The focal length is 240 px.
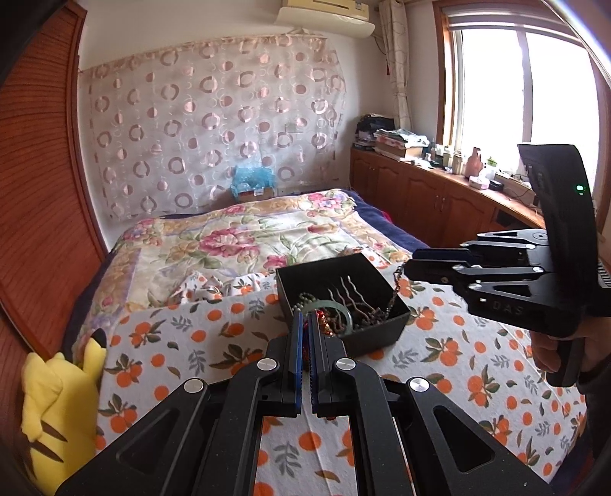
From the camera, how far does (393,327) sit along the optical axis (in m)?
0.243

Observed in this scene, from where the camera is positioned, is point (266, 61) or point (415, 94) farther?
point (415, 94)

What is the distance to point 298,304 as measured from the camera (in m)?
0.323

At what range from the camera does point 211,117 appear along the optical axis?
1536mm

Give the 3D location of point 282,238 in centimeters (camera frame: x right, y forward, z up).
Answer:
(-10.3, 106.6, 9.8)

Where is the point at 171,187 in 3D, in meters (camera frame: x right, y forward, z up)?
(-1.140, 1.699, 0.614)

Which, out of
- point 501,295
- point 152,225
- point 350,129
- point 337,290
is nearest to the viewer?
point 501,295

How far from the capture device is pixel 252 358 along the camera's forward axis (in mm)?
256

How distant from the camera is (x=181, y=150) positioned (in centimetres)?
157.7

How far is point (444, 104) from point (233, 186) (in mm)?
1945

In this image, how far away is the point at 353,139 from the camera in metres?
2.072

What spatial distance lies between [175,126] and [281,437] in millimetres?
2040

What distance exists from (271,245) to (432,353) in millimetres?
842

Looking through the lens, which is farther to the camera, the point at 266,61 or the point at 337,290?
the point at 266,61

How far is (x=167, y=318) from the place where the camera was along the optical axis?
296mm

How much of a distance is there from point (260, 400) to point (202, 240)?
3.679 feet

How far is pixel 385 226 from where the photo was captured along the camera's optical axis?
117.2 cm
